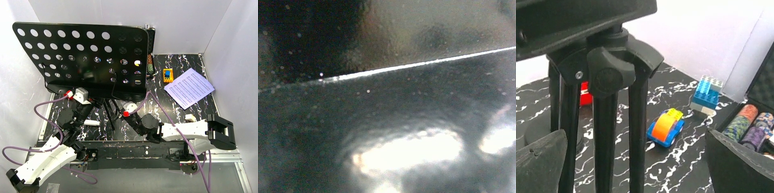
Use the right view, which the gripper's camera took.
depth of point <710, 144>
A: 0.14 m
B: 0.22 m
A
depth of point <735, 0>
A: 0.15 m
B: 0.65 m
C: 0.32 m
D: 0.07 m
B
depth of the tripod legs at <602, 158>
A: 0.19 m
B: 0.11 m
A
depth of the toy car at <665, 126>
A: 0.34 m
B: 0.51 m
B
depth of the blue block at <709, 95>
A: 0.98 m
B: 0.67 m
B
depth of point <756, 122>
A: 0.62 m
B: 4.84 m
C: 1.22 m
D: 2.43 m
A
